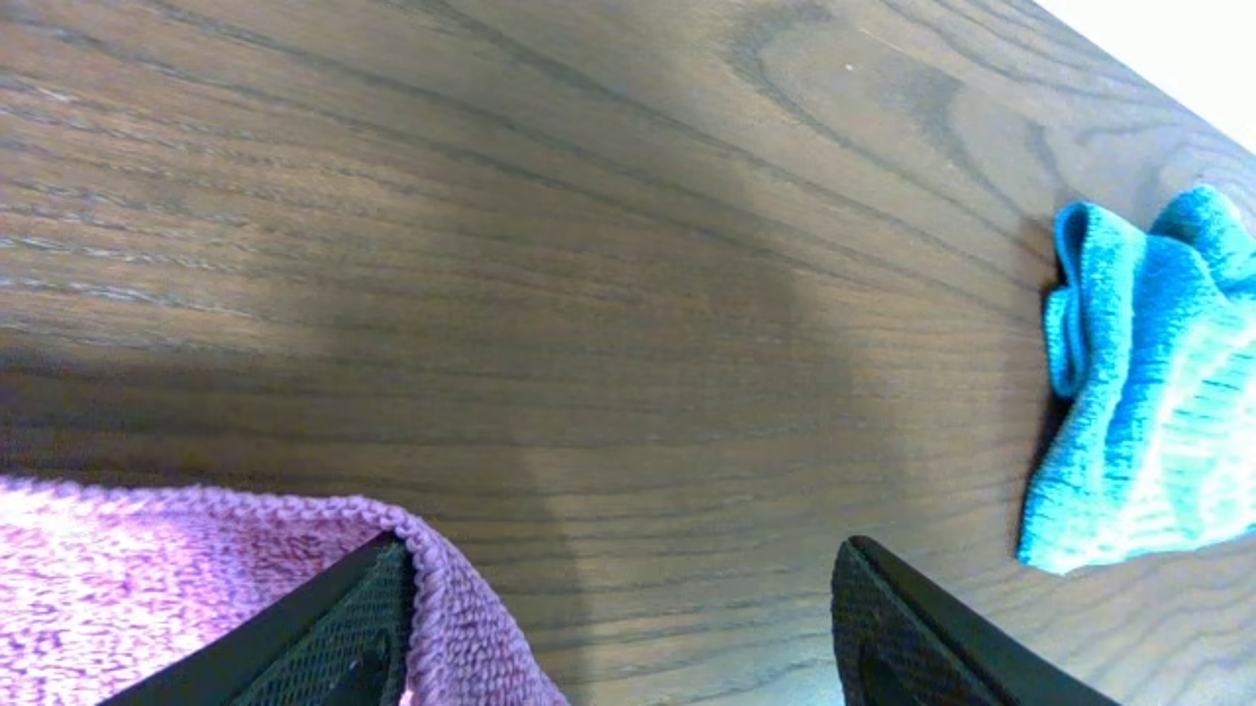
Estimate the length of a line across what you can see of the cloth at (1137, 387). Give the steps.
Real size ≈ 14.3 cm
Edge pixels: (1137, 230), (1137, 554)
Apparent size = 554 - 230 = 324 px
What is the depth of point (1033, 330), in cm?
26.7
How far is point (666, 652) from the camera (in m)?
0.17
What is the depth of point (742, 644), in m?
0.18
